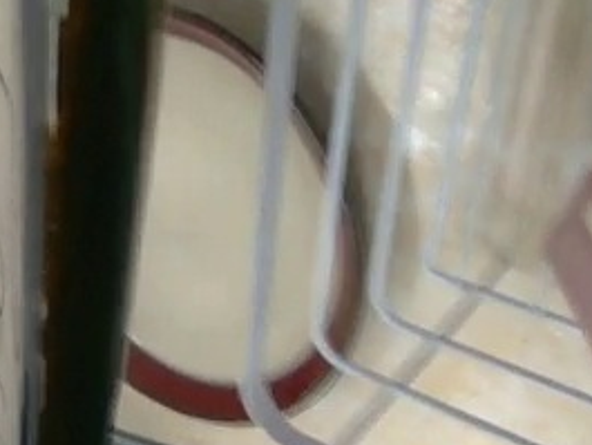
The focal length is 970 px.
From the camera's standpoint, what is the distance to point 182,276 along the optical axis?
46.5 centimetres

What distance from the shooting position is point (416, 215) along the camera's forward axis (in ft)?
1.298

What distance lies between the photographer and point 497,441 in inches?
16.34

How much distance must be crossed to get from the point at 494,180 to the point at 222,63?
0.378 ft

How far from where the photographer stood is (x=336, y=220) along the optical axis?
396mm

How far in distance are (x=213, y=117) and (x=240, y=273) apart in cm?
7.3

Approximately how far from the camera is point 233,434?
1.651 ft

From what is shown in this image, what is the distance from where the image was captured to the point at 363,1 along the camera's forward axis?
0.360m

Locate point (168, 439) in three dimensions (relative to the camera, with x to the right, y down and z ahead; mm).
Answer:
(-71, 121, 534)

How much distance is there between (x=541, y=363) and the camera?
1.279 ft

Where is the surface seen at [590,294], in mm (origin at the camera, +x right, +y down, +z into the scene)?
(71, 19, 262)

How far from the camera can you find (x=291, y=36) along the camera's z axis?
0.379m

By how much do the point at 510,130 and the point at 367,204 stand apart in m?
0.065

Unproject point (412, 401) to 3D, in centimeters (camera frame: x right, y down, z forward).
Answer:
(4.8, 7.7, 43.1)

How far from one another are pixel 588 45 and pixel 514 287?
3.59 inches

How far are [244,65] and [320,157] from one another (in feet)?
0.155

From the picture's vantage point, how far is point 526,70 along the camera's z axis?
1.156ft

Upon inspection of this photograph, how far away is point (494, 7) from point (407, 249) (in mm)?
98
